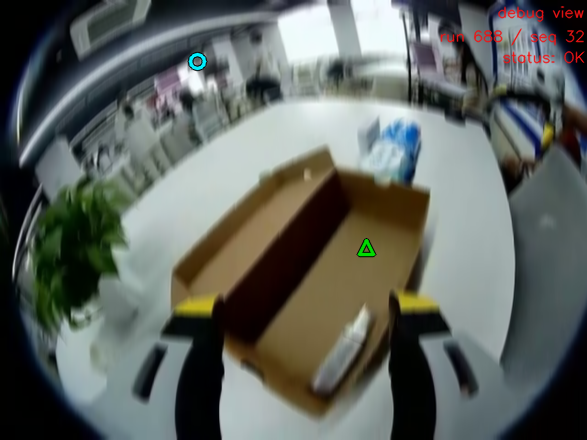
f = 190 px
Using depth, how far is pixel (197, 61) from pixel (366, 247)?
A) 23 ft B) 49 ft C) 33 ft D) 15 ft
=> A
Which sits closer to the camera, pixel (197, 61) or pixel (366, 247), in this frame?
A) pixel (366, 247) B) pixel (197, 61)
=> A
